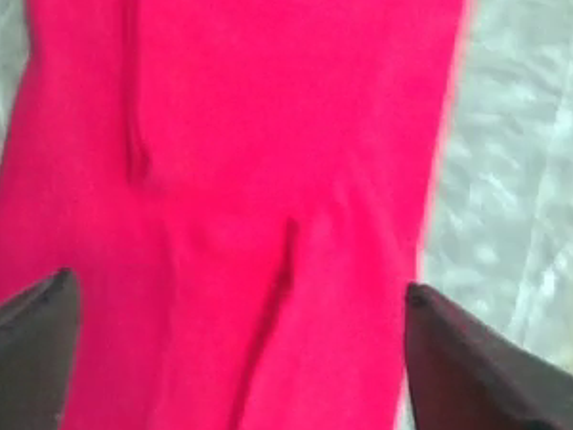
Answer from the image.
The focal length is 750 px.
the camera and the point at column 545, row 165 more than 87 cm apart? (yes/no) no
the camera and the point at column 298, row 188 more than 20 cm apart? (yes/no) yes
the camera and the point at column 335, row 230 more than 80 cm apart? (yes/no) no
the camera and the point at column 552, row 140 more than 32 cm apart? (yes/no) yes
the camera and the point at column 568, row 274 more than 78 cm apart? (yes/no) no
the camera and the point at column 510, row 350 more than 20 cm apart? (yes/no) no
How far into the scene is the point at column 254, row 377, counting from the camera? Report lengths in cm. approximately 36.6 cm
